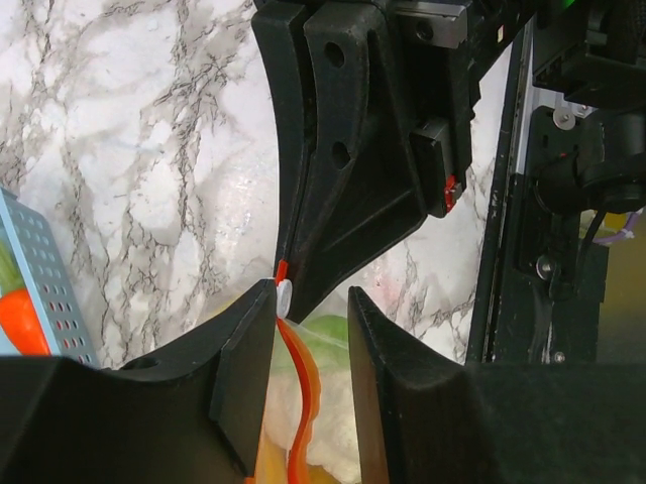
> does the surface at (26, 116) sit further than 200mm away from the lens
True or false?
True.
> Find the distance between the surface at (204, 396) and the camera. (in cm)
6.9cm.
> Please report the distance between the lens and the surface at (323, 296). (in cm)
18.3cm.
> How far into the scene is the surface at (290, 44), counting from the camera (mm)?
126mm.
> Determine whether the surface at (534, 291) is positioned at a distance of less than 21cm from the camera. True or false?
False.
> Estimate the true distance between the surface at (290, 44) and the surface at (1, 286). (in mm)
319mm.
